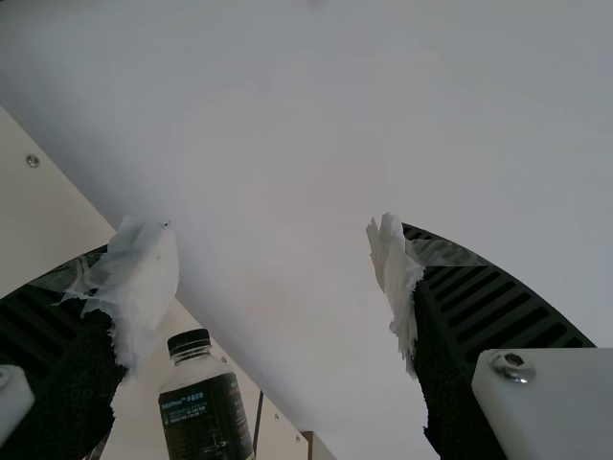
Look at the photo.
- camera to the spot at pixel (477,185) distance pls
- I'd say 18.0 in.
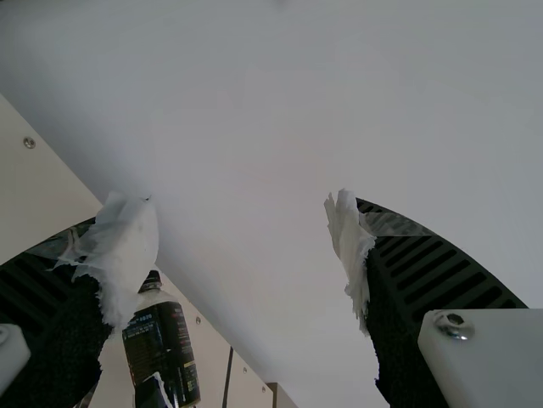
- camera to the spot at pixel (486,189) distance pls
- I'd say 18.9 in.
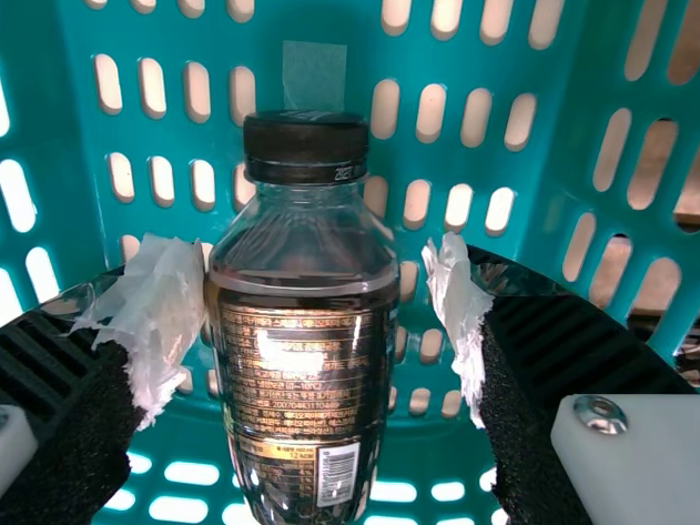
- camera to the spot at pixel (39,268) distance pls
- I'd say 6.4 in.
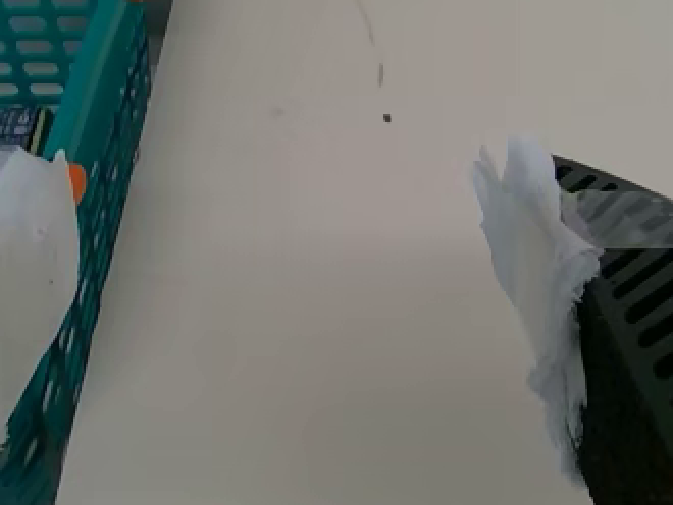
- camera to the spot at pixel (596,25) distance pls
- I'd say 18.3 in.
